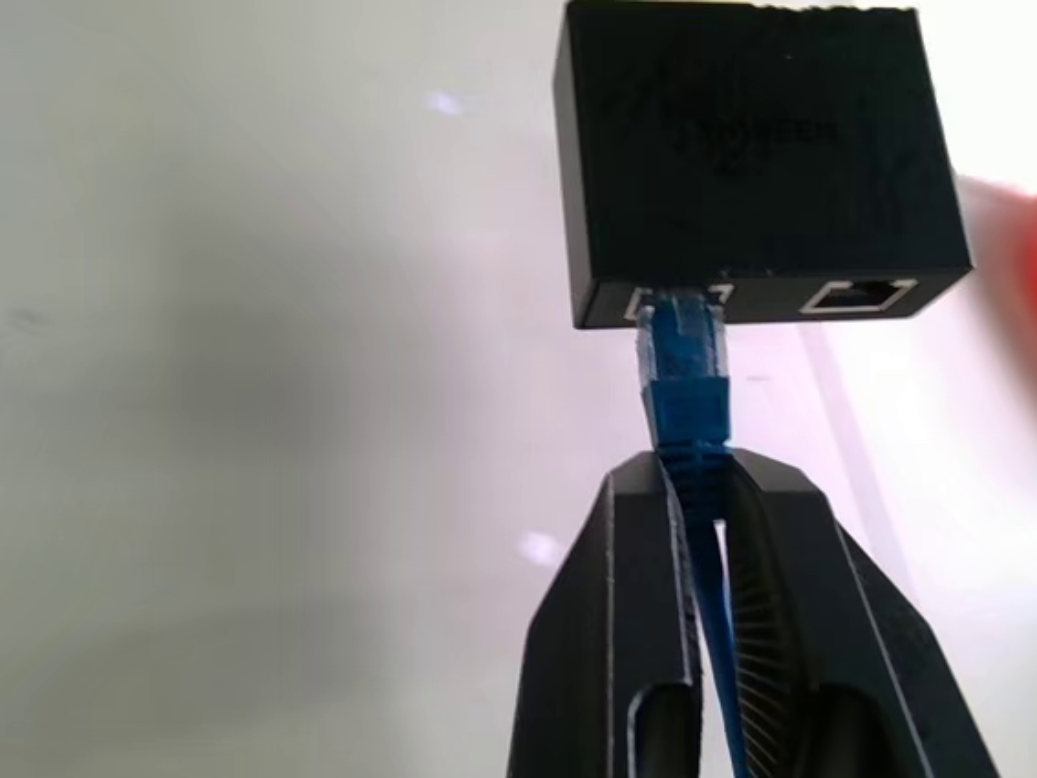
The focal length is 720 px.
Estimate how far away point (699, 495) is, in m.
0.093
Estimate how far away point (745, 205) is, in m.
0.095
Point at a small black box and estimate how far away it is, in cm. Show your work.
Location: (754, 151)
Opposite edges: (562, 164), (946, 152)
Apparent span = √((946 − 562)² + (164 − 152)²) = 384 px
True span ≈ 5.2 cm
Depth = focal length × true span ÷ apparent span = 720 × 5.2 ÷ 384 = 9.8 cm
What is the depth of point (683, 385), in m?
0.096
